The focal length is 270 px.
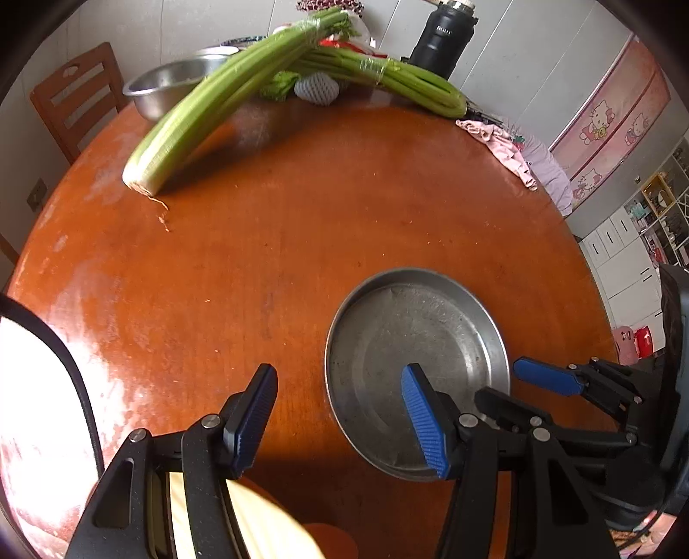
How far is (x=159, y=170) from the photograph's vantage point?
155 millimetres

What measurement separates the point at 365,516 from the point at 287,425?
76 mm

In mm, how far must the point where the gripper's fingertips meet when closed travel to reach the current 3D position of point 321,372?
28

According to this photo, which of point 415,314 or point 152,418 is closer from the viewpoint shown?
point 152,418

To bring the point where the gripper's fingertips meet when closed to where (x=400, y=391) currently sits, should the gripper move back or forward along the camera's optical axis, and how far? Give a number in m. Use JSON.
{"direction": "forward", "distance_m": 0.027}

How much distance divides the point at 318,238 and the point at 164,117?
0.192 metres

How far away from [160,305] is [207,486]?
0.444 feet

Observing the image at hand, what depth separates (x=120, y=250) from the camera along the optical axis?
150 mm

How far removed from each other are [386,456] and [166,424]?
0.131m

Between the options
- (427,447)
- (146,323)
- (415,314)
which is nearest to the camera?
(427,447)

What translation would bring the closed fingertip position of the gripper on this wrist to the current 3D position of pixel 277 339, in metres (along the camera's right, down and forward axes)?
(-0.039, -0.011, 0.026)

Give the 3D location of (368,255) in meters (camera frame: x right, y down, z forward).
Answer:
(0.021, -0.035, 0.200)

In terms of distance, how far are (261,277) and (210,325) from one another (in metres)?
0.047

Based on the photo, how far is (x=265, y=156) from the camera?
0.225 metres

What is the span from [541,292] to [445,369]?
0.618ft

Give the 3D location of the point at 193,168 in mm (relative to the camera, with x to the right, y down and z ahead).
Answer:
(-140, -125, 199)

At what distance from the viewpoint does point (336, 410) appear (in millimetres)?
135

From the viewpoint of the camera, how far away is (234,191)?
0.647ft

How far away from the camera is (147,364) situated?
0.127 meters

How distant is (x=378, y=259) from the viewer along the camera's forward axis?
20.0 cm

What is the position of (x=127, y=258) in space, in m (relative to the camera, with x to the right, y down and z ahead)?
(-0.162, -0.032, 0.150)

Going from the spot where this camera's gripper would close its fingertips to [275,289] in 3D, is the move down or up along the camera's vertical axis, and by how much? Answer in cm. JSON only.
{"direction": "up", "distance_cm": 4.2}

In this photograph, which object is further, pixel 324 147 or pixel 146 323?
pixel 324 147

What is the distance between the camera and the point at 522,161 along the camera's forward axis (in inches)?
14.77

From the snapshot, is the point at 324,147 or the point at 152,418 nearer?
the point at 152,418

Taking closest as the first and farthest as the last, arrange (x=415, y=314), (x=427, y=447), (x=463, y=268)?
(x=427, y=447), (x=415, y=314), (x=463, y=268)

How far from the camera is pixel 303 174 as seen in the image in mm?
224
